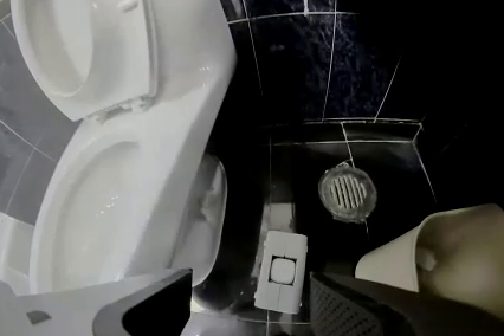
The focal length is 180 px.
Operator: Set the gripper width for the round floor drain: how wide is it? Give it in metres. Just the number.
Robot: 0.208
